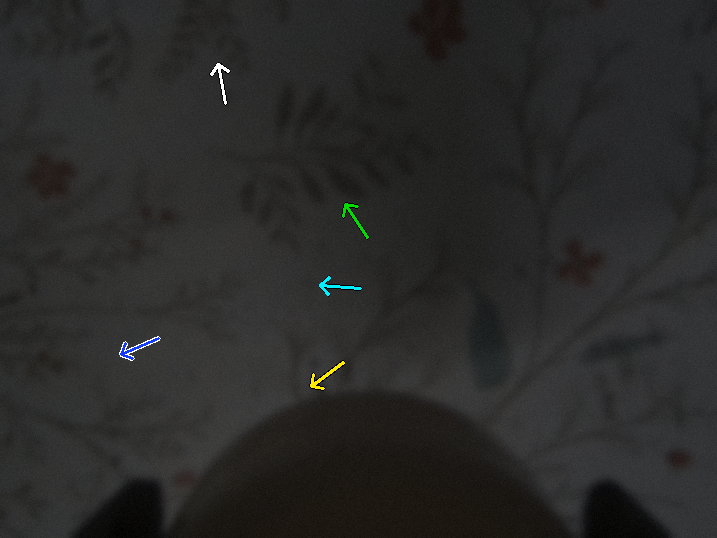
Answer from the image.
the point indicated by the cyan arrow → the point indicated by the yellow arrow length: 3.2 cm
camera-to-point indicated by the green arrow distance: 15.6 cm
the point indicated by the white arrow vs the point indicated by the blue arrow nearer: the point indicated by the white arrow
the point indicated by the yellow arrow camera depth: 17.0 cm
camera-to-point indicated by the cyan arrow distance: 16.2 cm
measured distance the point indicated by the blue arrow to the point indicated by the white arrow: 9.4 cm
